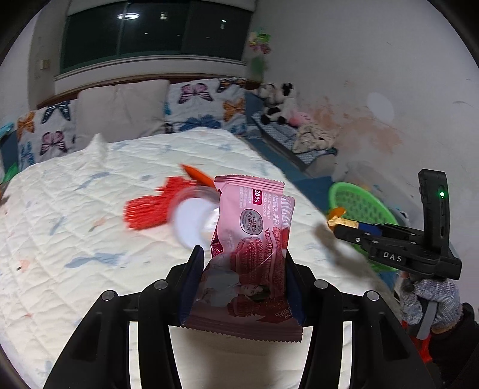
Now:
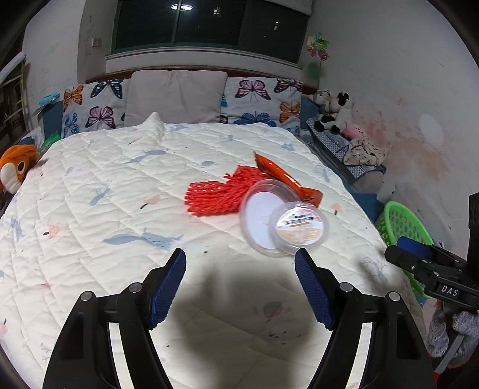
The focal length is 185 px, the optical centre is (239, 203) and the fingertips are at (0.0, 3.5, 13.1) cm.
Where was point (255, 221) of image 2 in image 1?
[186, 227]
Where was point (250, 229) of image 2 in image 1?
[182, 235]
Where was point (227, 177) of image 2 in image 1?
[159, 189]
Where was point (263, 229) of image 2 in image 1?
[194, 233]
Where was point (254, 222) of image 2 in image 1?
[185, 228]
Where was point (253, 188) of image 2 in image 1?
[180, 196]
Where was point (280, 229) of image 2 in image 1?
[207, 231]
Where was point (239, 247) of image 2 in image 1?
[177, 253]
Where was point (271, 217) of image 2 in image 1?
[200, 220]
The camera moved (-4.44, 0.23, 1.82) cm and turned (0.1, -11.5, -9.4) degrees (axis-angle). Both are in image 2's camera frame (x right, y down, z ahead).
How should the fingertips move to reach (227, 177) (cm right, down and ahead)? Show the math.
Same point in image 1: (159, 189)
Lens distortion: too large to triangulate
Depth ≈ 26.4 cm
Right of the camera = (x − centre x) × depth / focal length = (227 − 239) × 26.4 / 185 = -1.7 cm
Down from the camera = (y − centre y) × depth / focal length = (177 − 203) × 26.4 / 185 = -3.7 cm
Offset = (right, down, depth) − fingertips = (-1.7, -3.7, 26.4) − (0.0, 3.5, 13.1) = (-1.7, -7.2, 13.3) cm
Would the fingertips close on that exact spot? no
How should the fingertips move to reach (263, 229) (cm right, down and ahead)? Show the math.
Same point in image 1: (194, 233)
Lens distortion: too large to triangulate
Depth ≈ 20.4 cm
Right of the camera = (x − centre x) × depth / focal length = (263 − 239) × 20.4 / 185 = 2.6 cm
Down from the camera = (y − centre y) × depth / focal length = (229 − 203) × 20.4 / 185 = 2.9 cm
Offset = (right, down, depth) − fingertips = (2.6, 2.9, 20.4) − (0.0, 3.5, 13.1) = (2.6, -0.6, 7.3) cm
Would the fingertips close on that exact spot? no
